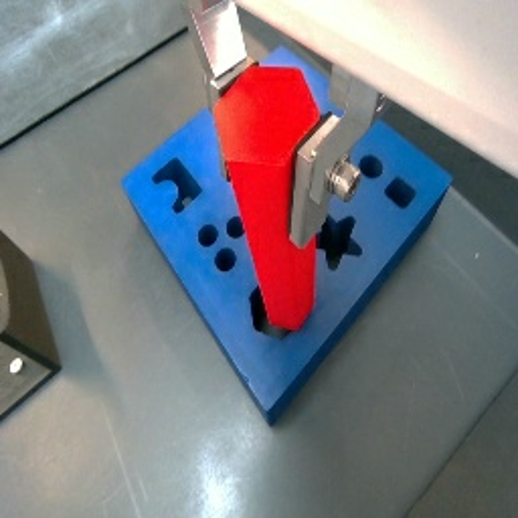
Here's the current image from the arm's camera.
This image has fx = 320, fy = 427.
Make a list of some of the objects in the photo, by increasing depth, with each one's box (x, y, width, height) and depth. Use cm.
1. black metal block: [0, 233, 61, 186], 27.0 cm
2. blue shape sorting board: [123, 49, 328, 374], 35.8 cm

